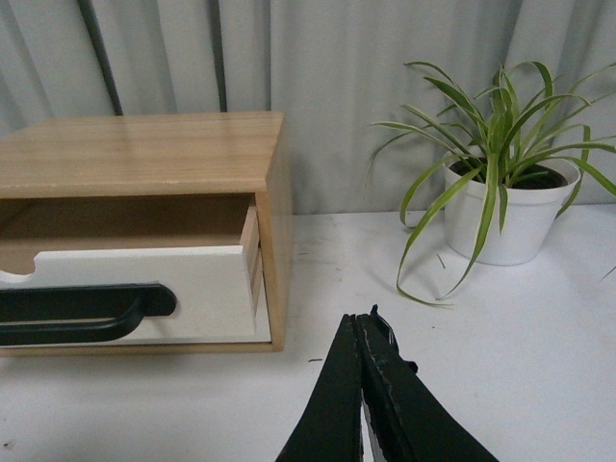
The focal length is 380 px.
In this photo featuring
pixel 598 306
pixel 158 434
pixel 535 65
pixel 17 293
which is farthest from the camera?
pixel 535 65

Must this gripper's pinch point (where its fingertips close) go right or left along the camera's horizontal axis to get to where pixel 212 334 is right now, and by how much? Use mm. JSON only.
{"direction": "left", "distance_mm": 83}

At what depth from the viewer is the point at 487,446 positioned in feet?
1.13

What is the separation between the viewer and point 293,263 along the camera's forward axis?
1.981 ft

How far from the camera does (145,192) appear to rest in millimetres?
334

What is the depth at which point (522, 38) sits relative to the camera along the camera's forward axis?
0.55m

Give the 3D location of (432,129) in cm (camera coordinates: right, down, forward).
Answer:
(20.5, -17.5, 63.0)

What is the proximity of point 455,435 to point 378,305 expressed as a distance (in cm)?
46.1

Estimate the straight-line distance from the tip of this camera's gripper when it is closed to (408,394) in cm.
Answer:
3.3

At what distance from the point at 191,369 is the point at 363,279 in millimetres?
265

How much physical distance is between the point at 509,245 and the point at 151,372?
504 mm

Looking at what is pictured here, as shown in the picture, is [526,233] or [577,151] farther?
[577,151]

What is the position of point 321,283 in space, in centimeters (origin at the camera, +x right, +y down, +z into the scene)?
(2.0, 6.9, 55.8)

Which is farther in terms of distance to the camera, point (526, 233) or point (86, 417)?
point (526, 233)

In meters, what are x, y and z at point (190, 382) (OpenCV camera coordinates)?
(-0.128, 0.159, 0.412)

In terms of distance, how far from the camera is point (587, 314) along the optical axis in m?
0.49

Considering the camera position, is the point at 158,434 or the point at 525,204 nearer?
the point at 158,434

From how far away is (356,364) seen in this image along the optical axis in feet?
0.26

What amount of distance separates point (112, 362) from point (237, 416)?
6.72 inches

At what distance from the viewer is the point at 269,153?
0.39 metres

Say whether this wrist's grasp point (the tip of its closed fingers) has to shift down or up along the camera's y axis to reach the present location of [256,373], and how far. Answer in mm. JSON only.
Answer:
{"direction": "down", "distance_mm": 130}

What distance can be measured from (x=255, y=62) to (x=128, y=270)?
41.1 cm

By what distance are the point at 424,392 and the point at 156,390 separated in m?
0.41

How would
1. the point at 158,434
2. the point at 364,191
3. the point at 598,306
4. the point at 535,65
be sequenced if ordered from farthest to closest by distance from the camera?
the point at 364,191 → the point at 535,65 → the point at 598,306 → the point at 158,434

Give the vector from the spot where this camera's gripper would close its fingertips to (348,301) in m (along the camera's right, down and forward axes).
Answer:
(0.047, 0.067, 0.420)

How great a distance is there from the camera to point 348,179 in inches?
27.39

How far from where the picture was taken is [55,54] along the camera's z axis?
0.55m
